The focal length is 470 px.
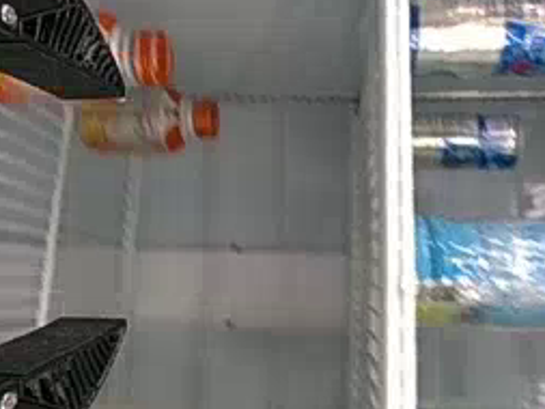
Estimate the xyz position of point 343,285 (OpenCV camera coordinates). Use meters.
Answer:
(0.083, 0.095, 0.546)

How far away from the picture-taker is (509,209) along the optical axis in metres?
0.551

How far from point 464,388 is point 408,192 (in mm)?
402

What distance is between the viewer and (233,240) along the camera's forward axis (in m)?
0.581

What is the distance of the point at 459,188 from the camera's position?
560mm

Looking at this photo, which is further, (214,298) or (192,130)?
(214,298)

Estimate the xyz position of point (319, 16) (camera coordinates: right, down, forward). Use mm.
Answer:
(42, -169, 416)

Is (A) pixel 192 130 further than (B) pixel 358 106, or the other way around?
(B) pixel 358 106

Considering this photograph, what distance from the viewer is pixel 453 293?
0.258 meters

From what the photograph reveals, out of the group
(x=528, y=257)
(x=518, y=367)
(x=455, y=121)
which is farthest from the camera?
(x=518, y=367)

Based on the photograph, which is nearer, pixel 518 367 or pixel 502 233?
pixel 502 233

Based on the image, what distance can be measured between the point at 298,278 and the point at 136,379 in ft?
0.758

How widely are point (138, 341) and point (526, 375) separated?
45.7 centimetres

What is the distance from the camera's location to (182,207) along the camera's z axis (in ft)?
1.955

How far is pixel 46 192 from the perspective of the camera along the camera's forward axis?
0.415 metres

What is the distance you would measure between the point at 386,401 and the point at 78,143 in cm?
43.1

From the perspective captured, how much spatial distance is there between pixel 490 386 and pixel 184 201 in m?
0.424

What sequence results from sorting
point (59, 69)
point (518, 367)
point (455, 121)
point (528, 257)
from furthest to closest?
point (518, 367)
point (455, 121)
point (528, 257)
point (59, 69)

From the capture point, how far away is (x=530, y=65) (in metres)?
0.280

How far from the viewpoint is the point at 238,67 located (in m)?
0.512

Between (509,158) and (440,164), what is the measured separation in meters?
0.061

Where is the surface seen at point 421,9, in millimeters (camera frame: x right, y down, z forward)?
(89, -117, 278)

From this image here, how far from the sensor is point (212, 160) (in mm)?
602
